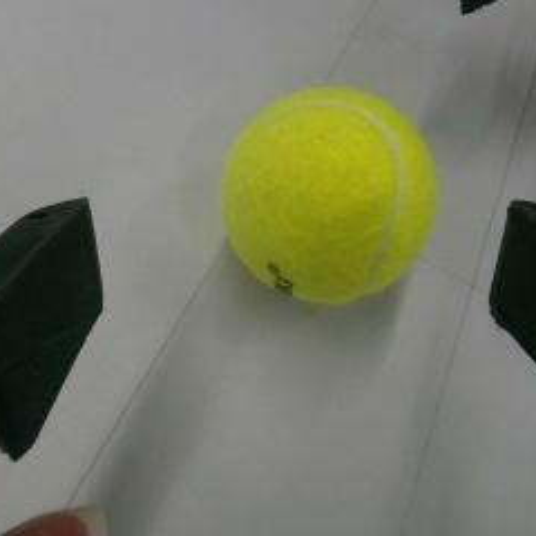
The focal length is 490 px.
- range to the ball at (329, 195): 12.4 centimetres
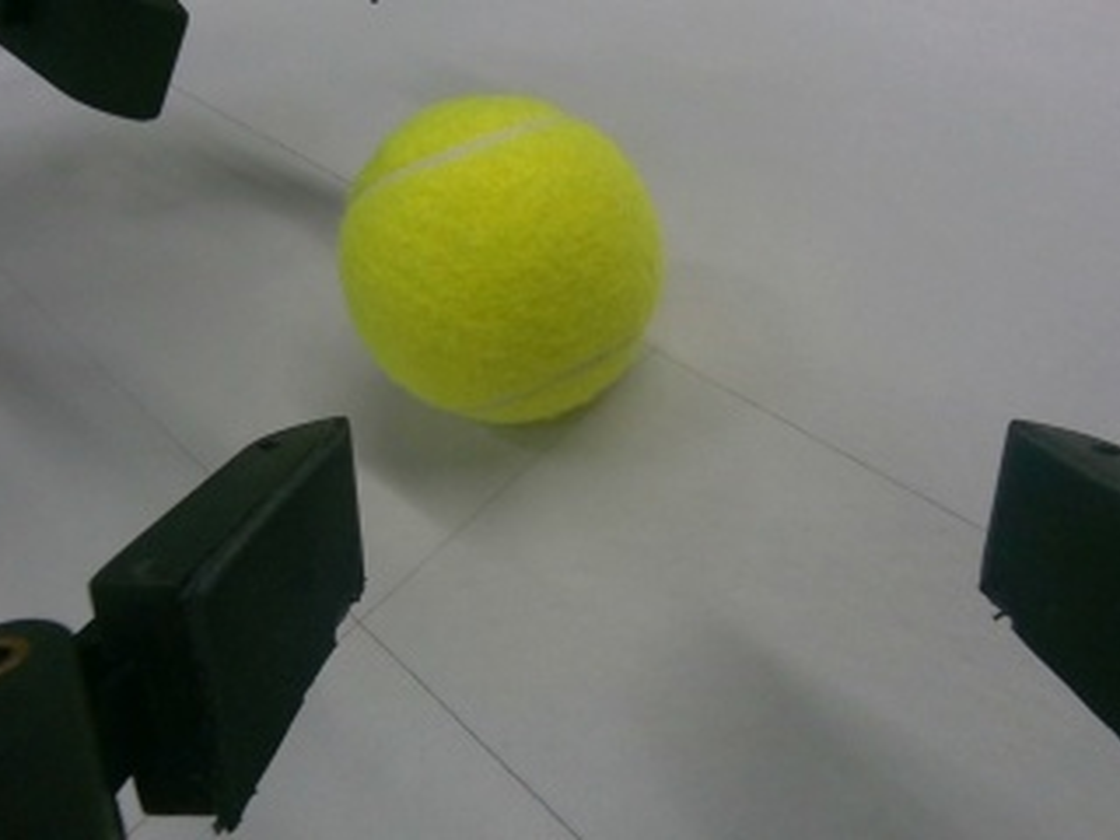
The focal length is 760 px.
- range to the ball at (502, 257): 13.1 centimetres
